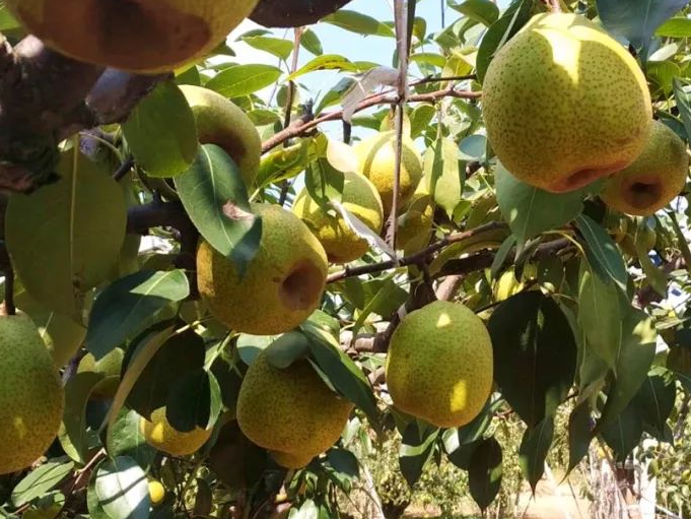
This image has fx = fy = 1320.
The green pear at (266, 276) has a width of 78 millimetres.
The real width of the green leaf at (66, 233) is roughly 69 millimetres.
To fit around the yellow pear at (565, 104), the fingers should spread 94 millimetres.
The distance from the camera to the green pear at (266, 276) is 789 millimetres.
